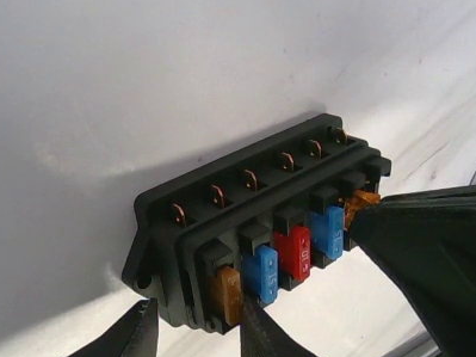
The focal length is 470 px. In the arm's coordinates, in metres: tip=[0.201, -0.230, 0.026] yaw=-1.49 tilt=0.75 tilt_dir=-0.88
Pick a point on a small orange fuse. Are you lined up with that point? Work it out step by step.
Small orange fuse: pixel (226, 293)
Where the gripper would land if it went straight down: (169, 296)
Offset right in the image: about 0.009 m
Offset up in the image: about 0.007 m
Image right, in the arm's axes = (cos(yaw), sin(yaw)) = (cos(-1.49), sin(-1.49)) = (0.081, -0.997)
Image up, in the arm's axes = (-sin(yaw), cos(yaw)) = (0.997, 0.081)
Move = offset right * image right + offset up * image up = 0.009 * (0.081, -0.997) + 0.007 * (0.997, 0.081) = (0.008, -0.008) m
Goal = tip + move = (0.201, -0.230) + (0.008, -0.008) = (0.209, -0.238) m
Length of the move = sqrt(0.008^2 + (-0.008)^2) = 0.011 m
Lined up (within 0.02 m)? 0.011 < 0.02, so yes
